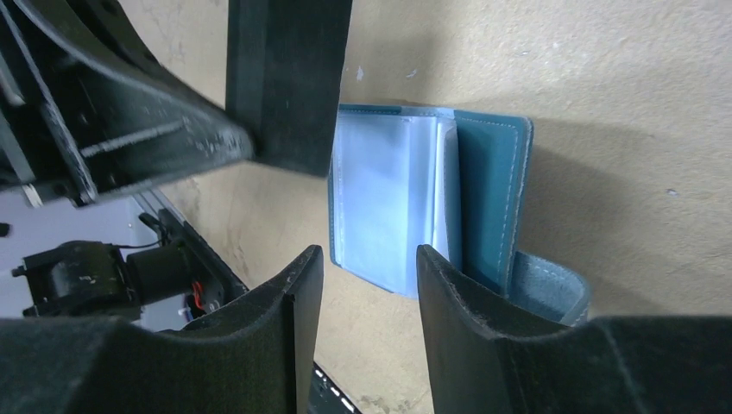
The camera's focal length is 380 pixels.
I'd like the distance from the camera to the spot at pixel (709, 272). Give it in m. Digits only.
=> 0.118
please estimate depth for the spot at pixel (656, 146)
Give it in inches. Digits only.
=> 4.8
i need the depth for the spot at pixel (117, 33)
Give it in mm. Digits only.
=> 187
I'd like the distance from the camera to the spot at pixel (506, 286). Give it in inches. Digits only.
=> 5.3
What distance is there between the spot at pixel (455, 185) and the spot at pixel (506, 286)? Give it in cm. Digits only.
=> 4.1
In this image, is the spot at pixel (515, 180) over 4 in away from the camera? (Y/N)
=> Y
